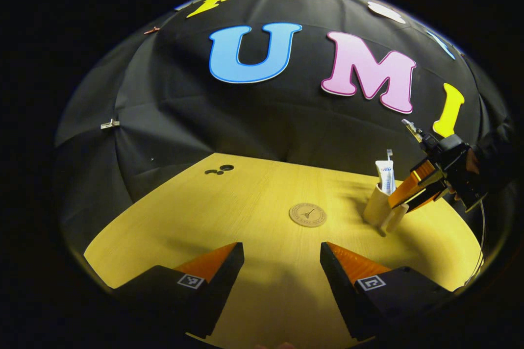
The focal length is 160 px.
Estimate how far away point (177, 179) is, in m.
0.42
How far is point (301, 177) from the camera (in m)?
0.52
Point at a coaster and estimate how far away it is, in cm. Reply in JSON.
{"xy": [307, 214], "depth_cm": 34.4}
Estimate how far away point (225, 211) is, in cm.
32.5
